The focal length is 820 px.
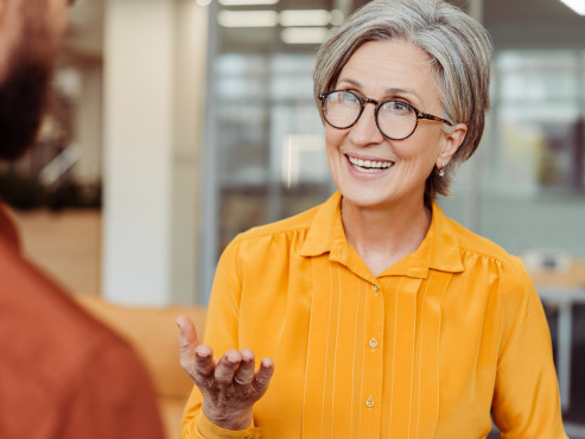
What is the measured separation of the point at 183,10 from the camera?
6321 millimetres

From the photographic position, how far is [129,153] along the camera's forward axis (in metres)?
6.51

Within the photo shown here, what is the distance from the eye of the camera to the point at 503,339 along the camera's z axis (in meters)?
1.52

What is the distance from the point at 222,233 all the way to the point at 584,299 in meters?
2.63

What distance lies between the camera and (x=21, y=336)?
55 centimetres

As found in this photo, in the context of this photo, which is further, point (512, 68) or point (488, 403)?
point (512, 68)

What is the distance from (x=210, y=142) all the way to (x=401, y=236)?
15.5 feet

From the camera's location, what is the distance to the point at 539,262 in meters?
5.39

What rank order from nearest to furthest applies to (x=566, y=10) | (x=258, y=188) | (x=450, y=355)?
(x=450, y=355) → (x=566, y=10) → (x=258, y=188)

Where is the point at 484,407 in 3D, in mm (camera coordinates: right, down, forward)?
(349, 341, 1492)

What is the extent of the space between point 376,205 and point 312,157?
4474mm

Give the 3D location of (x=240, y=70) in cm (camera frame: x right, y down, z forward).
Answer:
(-39, -110, 609)

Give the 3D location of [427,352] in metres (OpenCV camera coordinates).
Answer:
(0.24, 0.24, 1.49)

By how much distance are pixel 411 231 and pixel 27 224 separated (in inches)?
301

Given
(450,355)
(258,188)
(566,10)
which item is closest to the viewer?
(450,355)

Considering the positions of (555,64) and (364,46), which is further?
(555,64)

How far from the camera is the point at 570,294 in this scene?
5331 mm

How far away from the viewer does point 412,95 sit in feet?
4.90

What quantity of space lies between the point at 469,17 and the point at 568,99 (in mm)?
4017

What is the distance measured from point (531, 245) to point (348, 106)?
4185 millimetres

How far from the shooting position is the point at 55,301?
1.89 feet

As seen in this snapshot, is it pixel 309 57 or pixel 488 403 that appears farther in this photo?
pixel 309 57

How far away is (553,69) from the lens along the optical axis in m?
5.30
